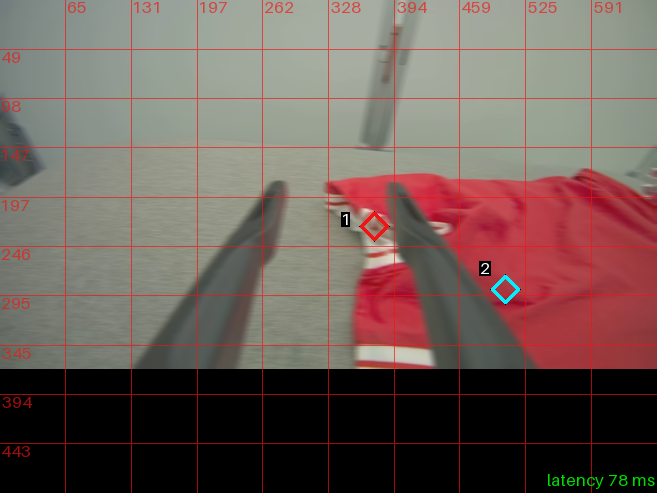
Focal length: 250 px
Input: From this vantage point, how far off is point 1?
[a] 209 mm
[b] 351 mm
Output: [a] 209 mm
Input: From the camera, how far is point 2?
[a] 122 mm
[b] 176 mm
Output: [b] 176 mm
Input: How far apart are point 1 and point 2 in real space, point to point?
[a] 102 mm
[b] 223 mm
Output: [a] 102 mm
